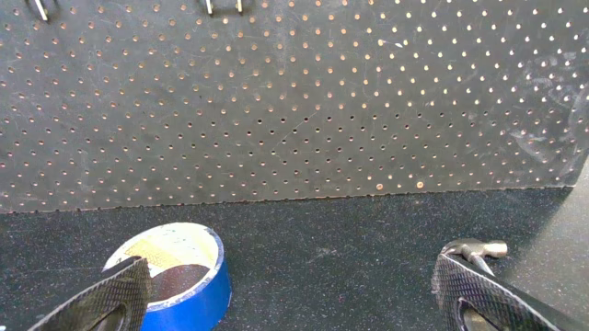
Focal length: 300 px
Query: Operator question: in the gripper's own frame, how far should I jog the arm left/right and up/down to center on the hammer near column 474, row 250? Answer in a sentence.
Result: Move the gripper 6.7 inches to the right and 5.2 inches down.
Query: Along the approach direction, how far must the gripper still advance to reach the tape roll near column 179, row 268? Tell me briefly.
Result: 5.3 inches forward.
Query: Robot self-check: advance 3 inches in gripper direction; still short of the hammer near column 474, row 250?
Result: yes
